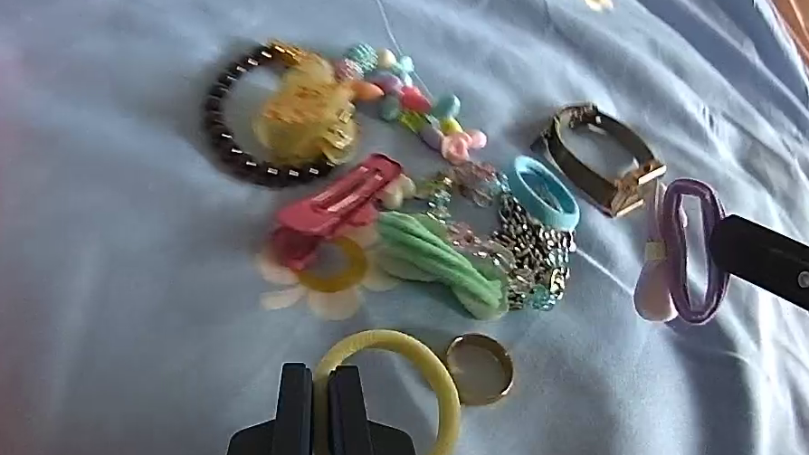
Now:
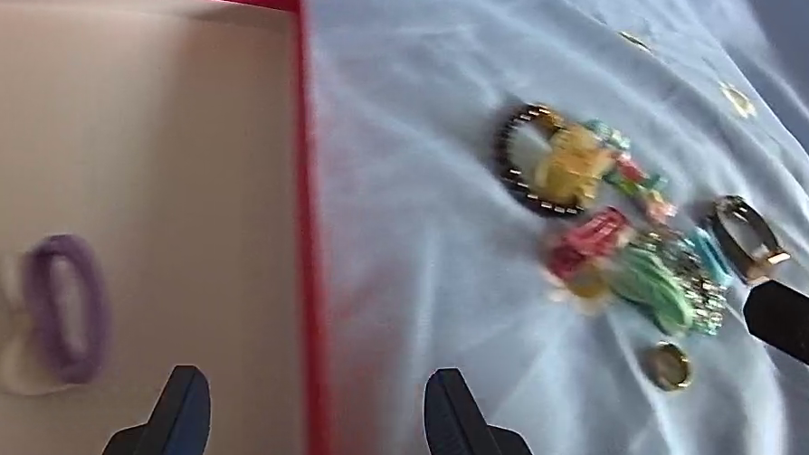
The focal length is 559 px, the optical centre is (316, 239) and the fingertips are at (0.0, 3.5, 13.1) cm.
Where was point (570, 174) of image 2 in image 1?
[298, 123]
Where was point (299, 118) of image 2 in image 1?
out of view
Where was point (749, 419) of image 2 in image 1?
[622, 417]
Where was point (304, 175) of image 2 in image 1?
out of view
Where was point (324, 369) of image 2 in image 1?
out of view
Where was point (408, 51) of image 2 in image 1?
[105, 19]
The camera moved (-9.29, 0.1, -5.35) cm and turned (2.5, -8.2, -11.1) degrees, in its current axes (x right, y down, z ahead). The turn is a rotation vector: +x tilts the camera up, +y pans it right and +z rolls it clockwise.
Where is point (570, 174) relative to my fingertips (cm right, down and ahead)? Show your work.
Same point in image 1: (298, 123)
Lens distortion: too large to triangulate
Depth ≈ 24.5 cm
Right of the camera ≈ 12.1 cm
Down from the camera ≈ -3.1 cm
From the fingertips = (right, down, depth) - fingertips = (12.1, -3.1, 24.5) - (0.0, 3.5, 13.1) = (12.1, -6.6, 11.4) cm
If I closed now, would that point be between the fingertips? no
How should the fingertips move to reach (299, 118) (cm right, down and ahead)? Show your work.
Same point in image 1: out of view, so can't triangulate
Depth ≈ 22.1 cm
Right of the camera = (x - centre x) · depth / focal length = (299 - 316) · 22.1 / 559 = -0.7 cm
Down from the camera = (y - centre y) · depth / focal length = (118 - 239) · 22.1 / 559 = -4.8 cm
From the fingertips = (right, down, depth) - fingertips = (-0.7, -4.8, 22.1) - (0.0, 3.5, 13.1) = (-0.7, -8.3, 9.0) cm
If I closed now, would that point be between the fingertips? no
